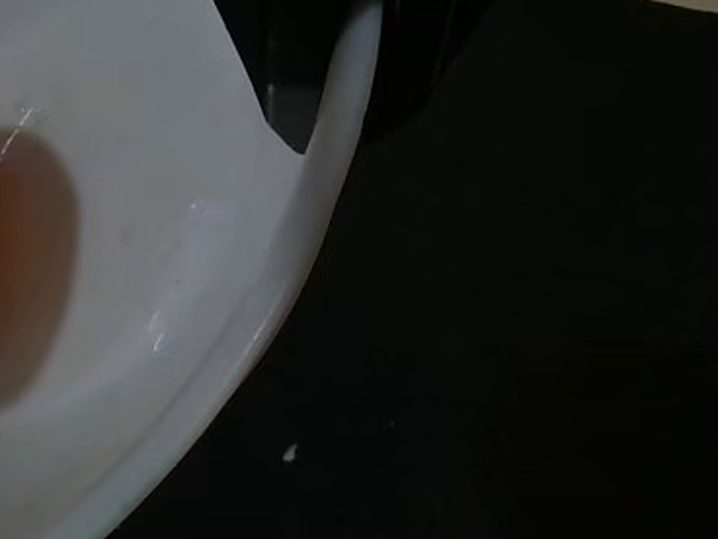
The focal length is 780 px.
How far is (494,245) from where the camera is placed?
1.345 feet

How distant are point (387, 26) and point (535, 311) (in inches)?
13.25

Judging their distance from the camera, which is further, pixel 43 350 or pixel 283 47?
pixel 43 350

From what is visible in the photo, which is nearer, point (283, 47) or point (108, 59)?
point (283, 47)

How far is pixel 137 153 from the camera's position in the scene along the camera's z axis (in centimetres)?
13.8

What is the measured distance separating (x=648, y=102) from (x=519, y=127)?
7.3 centimetres

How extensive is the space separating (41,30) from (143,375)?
8.0cm

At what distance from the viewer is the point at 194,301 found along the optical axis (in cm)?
12.4

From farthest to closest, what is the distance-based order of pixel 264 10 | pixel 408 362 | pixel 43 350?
pixel 408 362, pixel 43 350, pixel 264 10

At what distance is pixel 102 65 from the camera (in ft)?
0.478

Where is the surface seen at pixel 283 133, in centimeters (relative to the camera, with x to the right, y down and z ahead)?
(-0.9, -1.5, 8.6)

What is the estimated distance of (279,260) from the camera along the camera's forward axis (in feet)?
0.244

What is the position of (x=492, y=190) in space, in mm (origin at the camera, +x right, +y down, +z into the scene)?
(70, -43, 420)

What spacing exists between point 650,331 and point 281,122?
34.9 cm

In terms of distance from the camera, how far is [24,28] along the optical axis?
6.14 inches

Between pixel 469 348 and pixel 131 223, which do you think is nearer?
pixel 131 223

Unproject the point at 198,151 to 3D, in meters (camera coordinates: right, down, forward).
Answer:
(-0.028, -0.021, 0.132)

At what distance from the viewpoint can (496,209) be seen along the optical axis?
416 millimetres

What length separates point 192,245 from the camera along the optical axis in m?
0.128

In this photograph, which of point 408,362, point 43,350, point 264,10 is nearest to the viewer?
point 264,10

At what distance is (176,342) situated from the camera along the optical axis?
0.405 feet

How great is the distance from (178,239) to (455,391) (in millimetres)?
271

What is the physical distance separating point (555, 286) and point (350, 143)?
1.133ft
